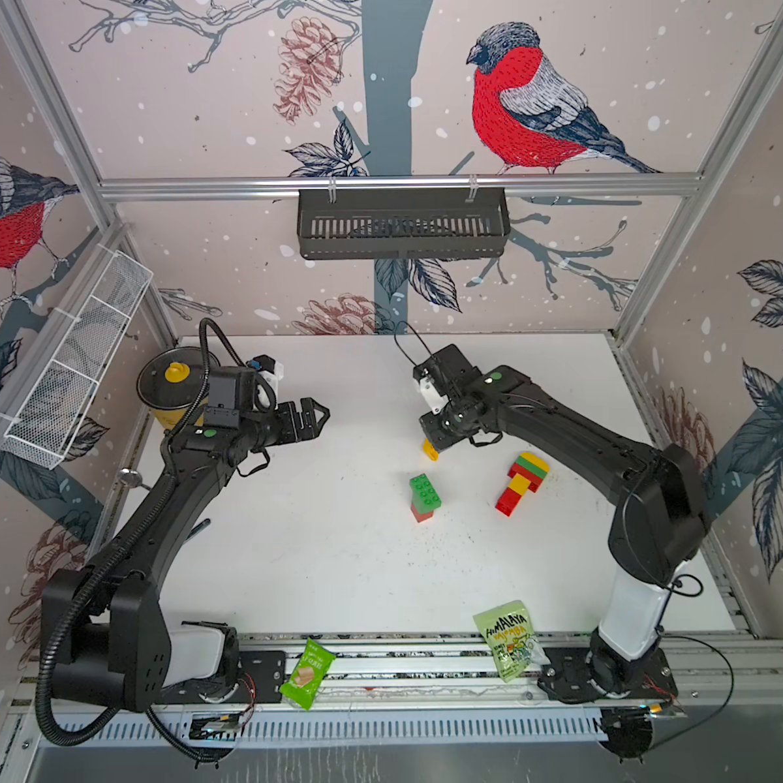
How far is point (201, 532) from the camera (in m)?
0.905
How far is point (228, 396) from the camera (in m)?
0.647
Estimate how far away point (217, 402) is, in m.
0.649
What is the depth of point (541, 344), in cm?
125.2
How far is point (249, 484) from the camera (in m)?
0.973
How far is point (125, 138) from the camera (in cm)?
90.0
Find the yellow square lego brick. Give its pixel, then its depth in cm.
(519, 483), 94.8 cm
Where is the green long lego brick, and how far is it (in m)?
(539, 472), 0.955 m
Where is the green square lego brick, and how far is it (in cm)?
(423, 505), 84.7 cm
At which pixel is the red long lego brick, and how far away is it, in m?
(534, 481), 0.939 m
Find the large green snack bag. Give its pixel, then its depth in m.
(507, 629), 0.783 m
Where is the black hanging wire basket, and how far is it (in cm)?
(379, 222), 108.0 cm
